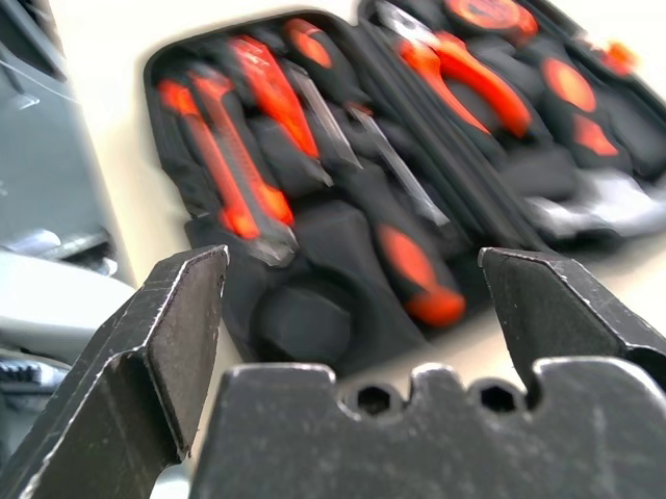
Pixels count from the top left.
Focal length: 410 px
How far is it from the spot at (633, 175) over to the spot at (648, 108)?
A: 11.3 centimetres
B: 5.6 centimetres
B
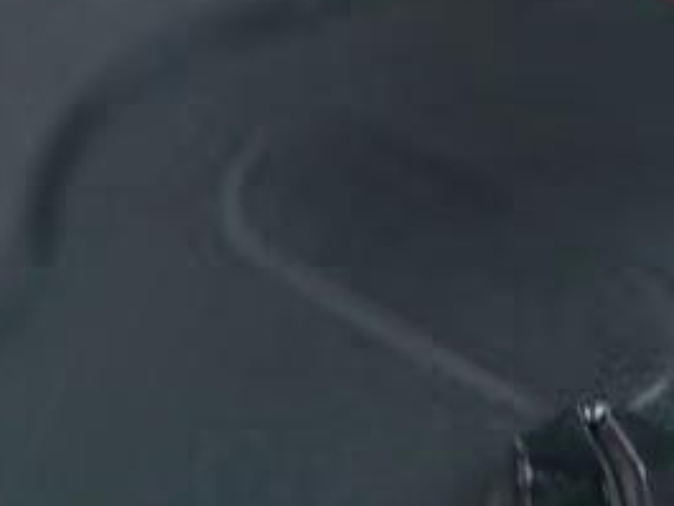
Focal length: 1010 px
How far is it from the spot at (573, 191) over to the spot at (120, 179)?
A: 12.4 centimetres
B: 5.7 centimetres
B
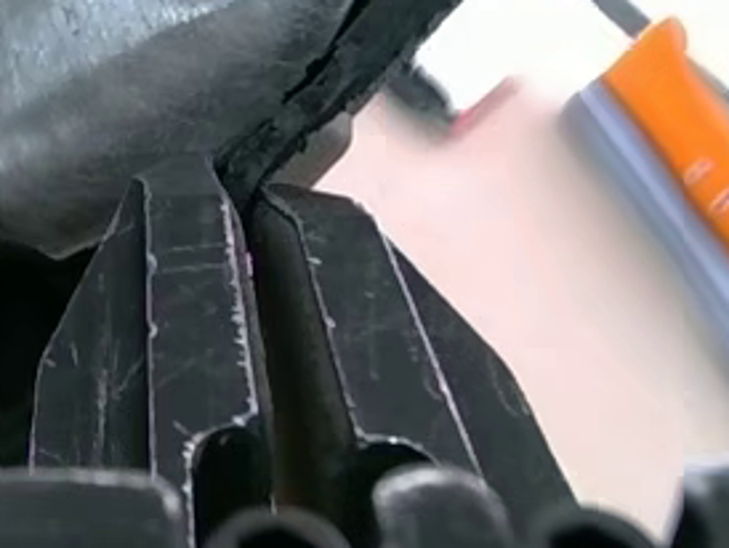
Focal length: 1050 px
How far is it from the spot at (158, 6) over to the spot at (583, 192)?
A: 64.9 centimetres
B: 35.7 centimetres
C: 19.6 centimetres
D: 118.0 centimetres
B
